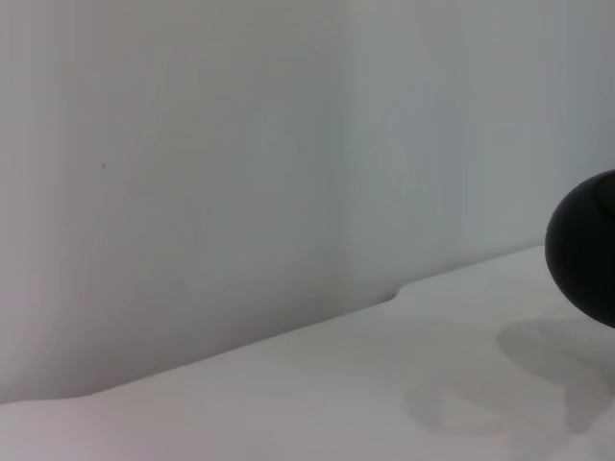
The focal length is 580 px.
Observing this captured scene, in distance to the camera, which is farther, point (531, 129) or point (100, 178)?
point (531, 129)

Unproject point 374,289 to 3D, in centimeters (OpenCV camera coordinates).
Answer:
(8.0, 6.2, 64.0)

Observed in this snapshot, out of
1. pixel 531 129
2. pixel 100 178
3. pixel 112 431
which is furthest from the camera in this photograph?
pixel 531 129

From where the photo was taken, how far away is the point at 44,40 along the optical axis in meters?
0.384

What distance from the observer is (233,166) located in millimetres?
494

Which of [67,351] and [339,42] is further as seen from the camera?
[339,42]

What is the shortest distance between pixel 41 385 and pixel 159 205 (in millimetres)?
157

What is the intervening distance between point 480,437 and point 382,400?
0.070 m

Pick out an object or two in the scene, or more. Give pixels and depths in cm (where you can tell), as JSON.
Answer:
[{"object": "teapot", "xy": [586, 250]}, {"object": "pale wall", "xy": [193, 144], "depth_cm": 46.6}]

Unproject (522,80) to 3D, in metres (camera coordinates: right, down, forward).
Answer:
(0.272, -0.189, 0.728)

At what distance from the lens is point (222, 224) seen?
49.8 cm

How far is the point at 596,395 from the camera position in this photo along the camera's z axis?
0.411 meters

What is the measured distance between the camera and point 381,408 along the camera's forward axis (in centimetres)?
39.3

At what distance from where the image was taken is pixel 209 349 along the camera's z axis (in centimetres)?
51.7

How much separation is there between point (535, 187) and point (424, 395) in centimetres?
48.9

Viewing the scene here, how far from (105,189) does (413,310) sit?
31.2 centimetres

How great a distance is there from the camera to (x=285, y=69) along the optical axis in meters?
0.506

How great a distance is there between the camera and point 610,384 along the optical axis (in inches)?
16.80
